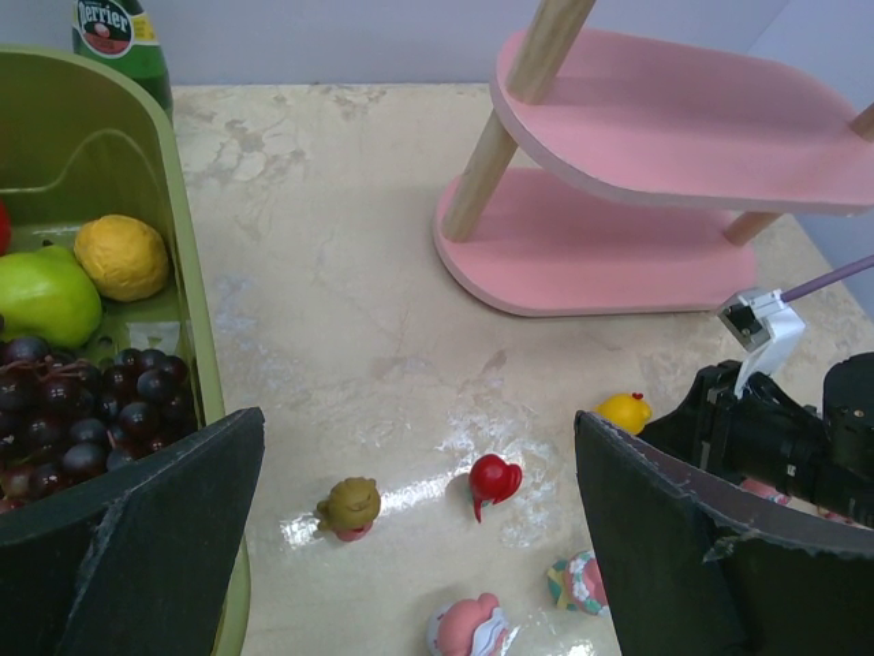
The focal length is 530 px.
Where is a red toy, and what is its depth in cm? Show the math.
Location: (496, 479)
Endpoints: (473, 468), (504, 499)
Span in pixels = √((504 − 473)² + (499 − 468)²) = 44 px
True span ≈ 3.2 cm
Depth = focal length × true span ÷ span in pixels = 530 × 3.2 ÷ 44 = 38.5 cm
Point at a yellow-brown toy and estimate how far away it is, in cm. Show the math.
Location: (626, 410)
Endpoints: (609, 397), (646, 420)
Span in pixels = √((646 − 609)² + (420 − 397)²) = 44 px
True span ≈ 3.5 cm
Depth = focal length × true span ÷ span in pixels = 530 × 3.5 ÷ 44 = 42.2 cm
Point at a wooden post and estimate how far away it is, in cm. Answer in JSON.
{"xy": [556, 21], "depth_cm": 31.9}
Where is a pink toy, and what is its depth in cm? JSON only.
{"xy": [471, 627], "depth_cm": 33.1}
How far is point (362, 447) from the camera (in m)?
0.421
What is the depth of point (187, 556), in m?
0.104
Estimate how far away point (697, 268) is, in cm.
59.1
